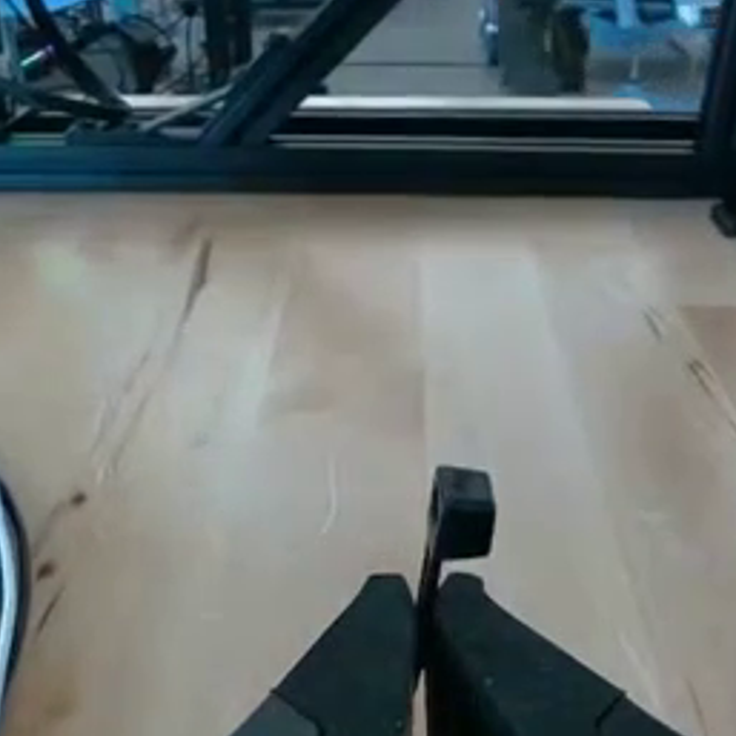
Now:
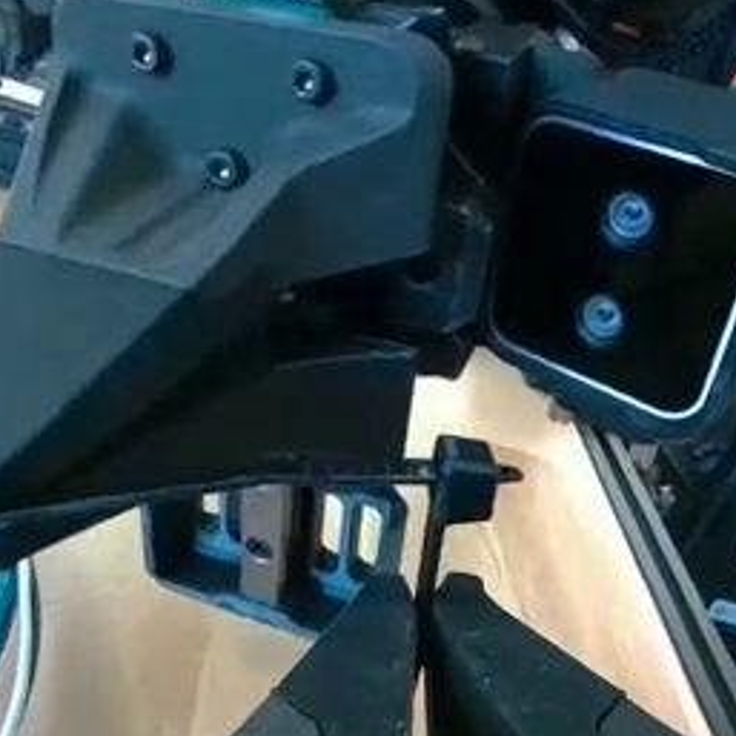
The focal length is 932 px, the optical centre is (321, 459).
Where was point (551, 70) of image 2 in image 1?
moved
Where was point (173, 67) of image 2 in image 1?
out of view
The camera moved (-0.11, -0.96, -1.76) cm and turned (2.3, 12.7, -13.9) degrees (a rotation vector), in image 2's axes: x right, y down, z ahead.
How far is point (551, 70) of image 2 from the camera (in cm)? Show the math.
Match in image 1: it moved, so can't triangulate
Depth by eye ≈ 14.1 cm
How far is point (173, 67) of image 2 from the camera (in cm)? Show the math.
Match in image 1: out of view, so can't triangulate
Depth by eye ≈ 12.1 cm
